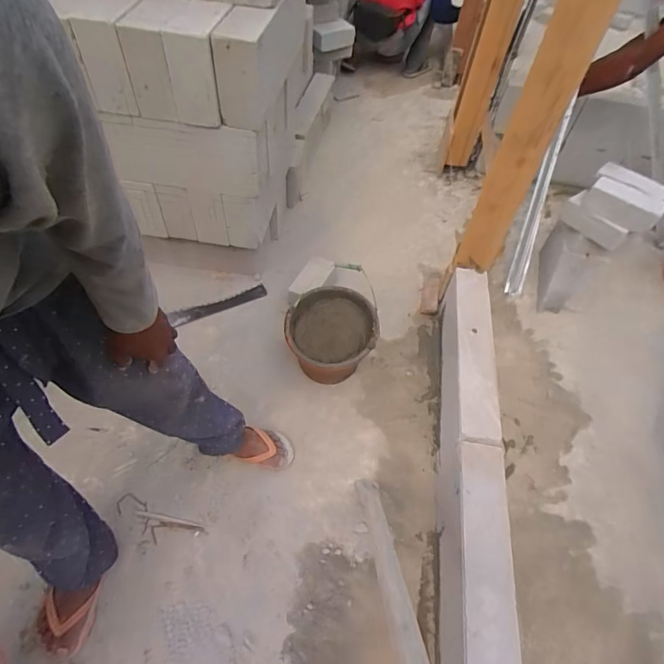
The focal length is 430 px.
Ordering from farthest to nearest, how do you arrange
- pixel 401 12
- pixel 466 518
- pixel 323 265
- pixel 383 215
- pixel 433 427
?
pixel 401 12, pixel 383 215, pixel 323 265, pixel 433 427, pixel 466 518

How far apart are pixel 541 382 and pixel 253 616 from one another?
1.080 m

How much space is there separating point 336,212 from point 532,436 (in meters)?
1.232

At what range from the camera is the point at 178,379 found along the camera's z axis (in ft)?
2.526

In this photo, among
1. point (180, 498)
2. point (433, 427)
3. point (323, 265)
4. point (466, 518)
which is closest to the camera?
point (466, 518)

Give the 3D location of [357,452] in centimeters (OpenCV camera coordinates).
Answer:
(7.4, 34.4, 122.4)

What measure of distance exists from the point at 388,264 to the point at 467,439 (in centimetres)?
87.3

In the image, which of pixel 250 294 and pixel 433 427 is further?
pixel 250 294

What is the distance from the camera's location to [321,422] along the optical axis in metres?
1.270

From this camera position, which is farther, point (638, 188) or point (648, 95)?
point (648, 95)

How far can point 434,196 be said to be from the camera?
6.491ft

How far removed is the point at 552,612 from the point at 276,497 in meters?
0.714

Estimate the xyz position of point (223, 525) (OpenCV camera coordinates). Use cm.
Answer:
(-27.2, 48.4, 107.3)

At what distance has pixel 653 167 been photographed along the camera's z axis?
1885 millimetres

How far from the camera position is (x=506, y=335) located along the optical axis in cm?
152.8

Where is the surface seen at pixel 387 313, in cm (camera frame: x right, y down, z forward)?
(20.1, -6.8, 155.2)

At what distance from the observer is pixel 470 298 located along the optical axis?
1307 mm

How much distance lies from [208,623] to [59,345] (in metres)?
0.737

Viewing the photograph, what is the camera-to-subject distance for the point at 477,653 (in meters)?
0.782

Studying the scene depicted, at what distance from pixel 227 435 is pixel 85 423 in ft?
1.535

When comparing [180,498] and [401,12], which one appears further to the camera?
[401,12]

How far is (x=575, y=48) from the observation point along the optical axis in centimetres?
91.5

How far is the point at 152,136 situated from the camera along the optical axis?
1.112m
